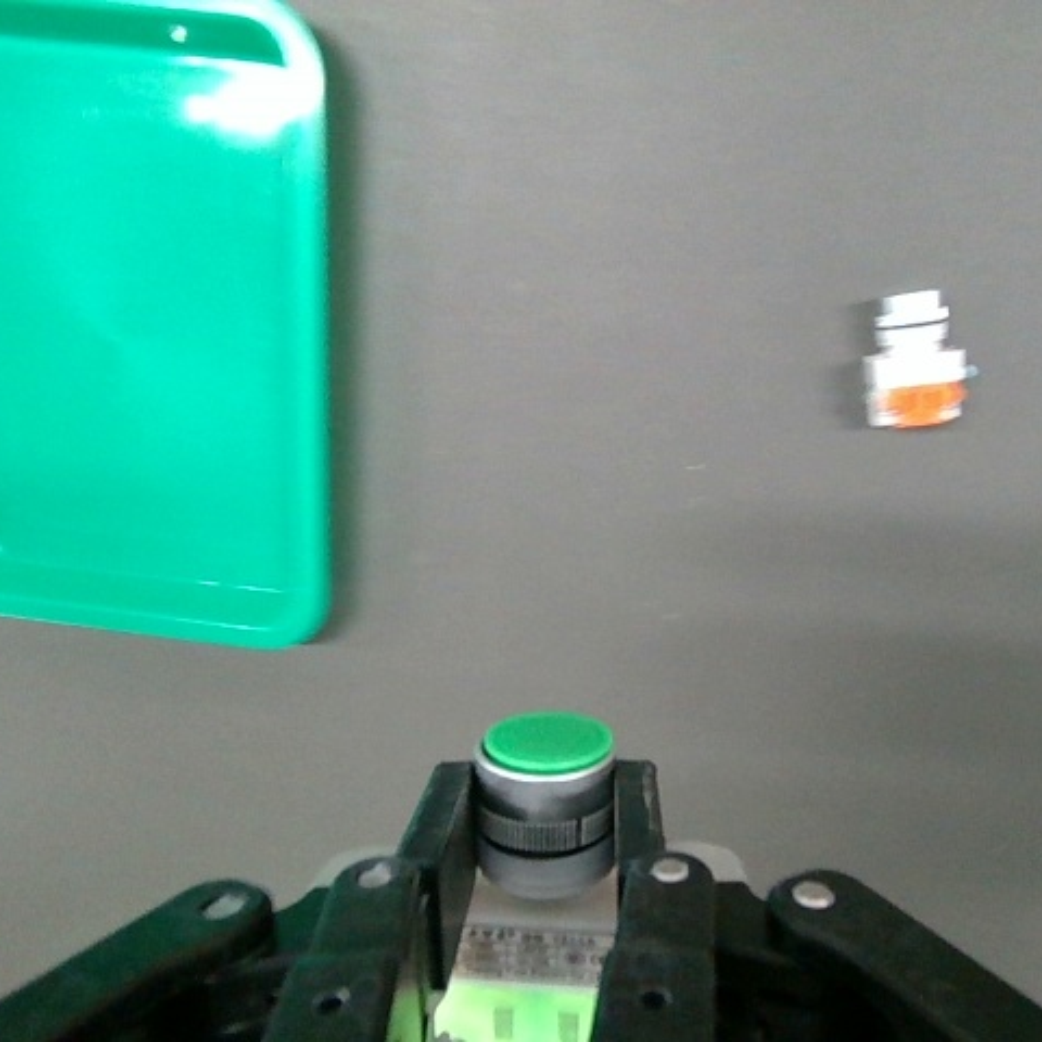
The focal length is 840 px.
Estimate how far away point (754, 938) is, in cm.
11.0
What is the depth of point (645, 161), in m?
0.410
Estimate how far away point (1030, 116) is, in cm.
38.9
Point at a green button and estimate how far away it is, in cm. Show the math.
Pixel: (537, 743)
Opposite edges: (485, 743), (613, 743)
Size in pixels = 613 - 485 = 128 px
Actual size ≈ 2.4 cm
Depth = focal length · actual size / size in pixels = 840 · 2.4 / 128 = 15.8 cm
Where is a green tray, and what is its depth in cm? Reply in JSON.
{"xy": [111, 179], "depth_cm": 43.5}
